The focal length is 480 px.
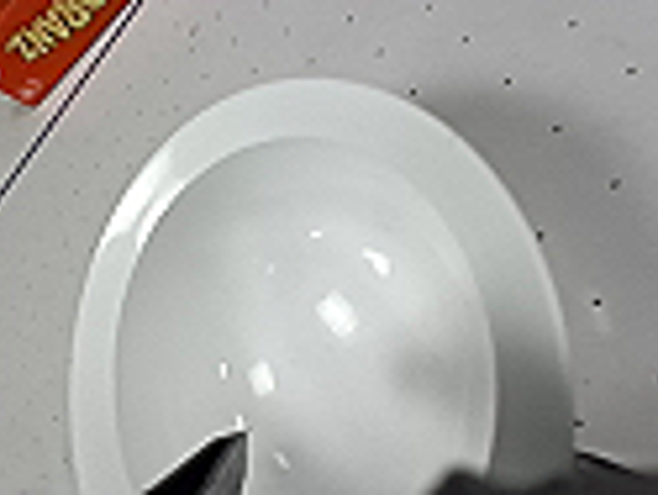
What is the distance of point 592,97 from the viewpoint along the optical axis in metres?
0.145

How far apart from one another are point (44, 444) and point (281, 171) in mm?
252

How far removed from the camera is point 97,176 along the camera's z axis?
0.297 m

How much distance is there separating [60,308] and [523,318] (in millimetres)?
295

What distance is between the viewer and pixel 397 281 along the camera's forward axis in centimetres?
13.9

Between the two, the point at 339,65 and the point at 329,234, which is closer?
the point at 329,234

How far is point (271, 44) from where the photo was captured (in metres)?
0.229

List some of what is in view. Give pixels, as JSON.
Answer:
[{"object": "white bowl", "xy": [318, 297]}]

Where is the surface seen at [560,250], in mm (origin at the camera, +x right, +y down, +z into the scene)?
(70, 1, 145)

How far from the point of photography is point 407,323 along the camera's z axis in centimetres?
13.7

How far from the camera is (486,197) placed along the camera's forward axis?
9.0cm

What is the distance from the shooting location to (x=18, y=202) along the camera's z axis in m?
0.353

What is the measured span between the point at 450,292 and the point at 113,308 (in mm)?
110

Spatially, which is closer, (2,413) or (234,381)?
(234,381)

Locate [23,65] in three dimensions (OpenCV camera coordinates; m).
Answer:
(-0.215, -0.128, 0.332)

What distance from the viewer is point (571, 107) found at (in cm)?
14.8

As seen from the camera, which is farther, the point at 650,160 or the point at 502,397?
the point at 650,160

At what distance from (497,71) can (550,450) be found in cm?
12.7
